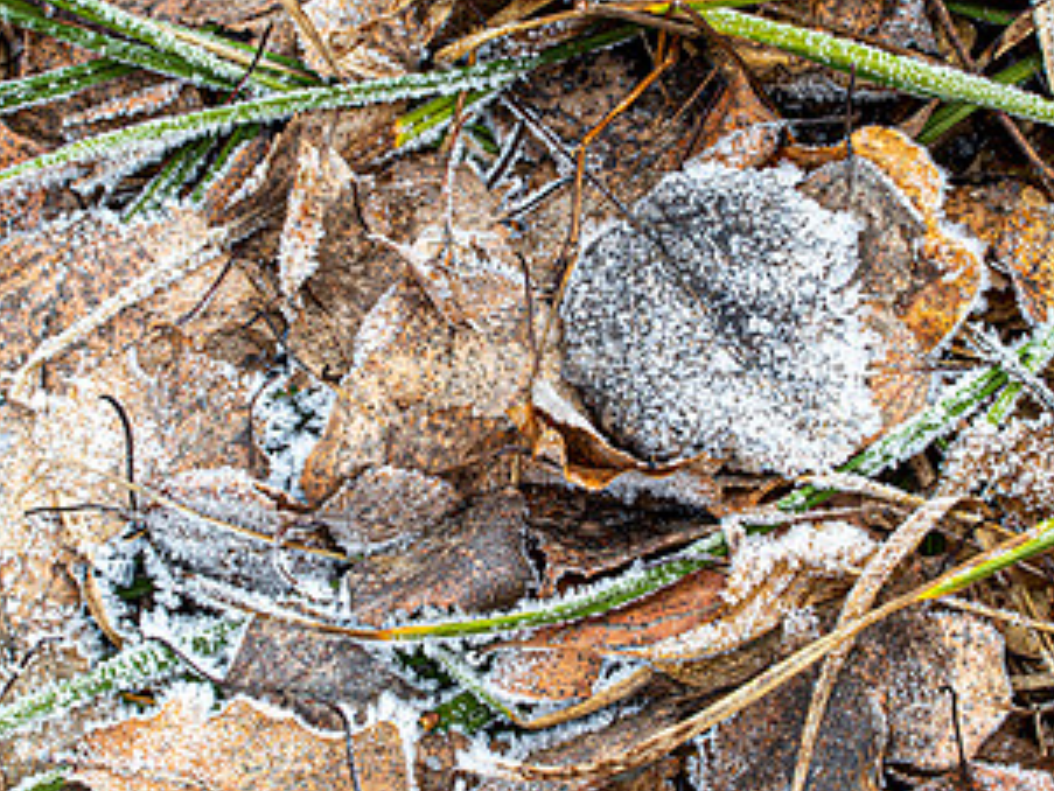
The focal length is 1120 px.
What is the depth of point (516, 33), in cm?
16.3
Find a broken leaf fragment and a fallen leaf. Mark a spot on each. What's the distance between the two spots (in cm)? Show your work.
Broken leaf fragment: pixel (243, 785), depth ≈ 15.4 cm
Fallen leaf: pixel (691, 614), depth ≈ 15.3 cm
Gap across the image ≈ 6.6 cm
Depth gap = 15.4 - 15.3 = 0.1 cm
Straight-line distance = √(gap across the image² + depth gap²) = √(6.6² + 0.1²) = 6.6 cm
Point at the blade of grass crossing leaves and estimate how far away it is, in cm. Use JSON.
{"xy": [218, 124], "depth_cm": 16.3}
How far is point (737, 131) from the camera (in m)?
0.159
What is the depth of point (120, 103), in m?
0.172
